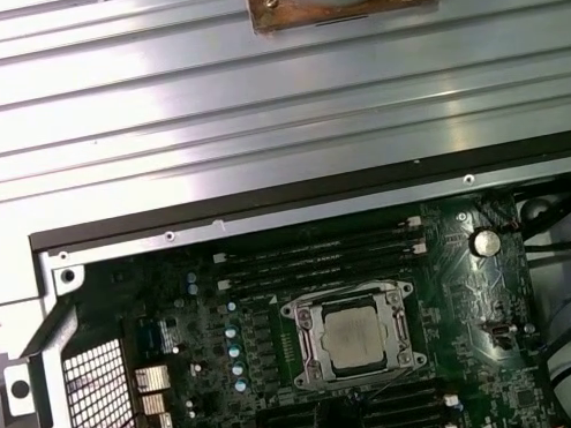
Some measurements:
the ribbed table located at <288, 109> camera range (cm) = 39.4
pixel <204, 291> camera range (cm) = 36.3
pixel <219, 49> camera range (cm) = 40.2
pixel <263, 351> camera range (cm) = 35.2
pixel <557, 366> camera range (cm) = 34.9
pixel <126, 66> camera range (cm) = 40.8
